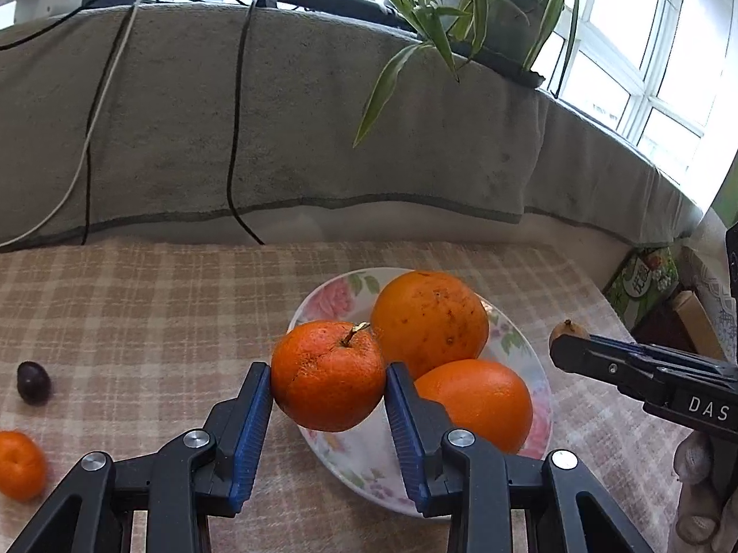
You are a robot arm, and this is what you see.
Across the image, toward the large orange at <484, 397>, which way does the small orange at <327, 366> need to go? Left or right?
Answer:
right
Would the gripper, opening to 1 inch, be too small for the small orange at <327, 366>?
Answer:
yes
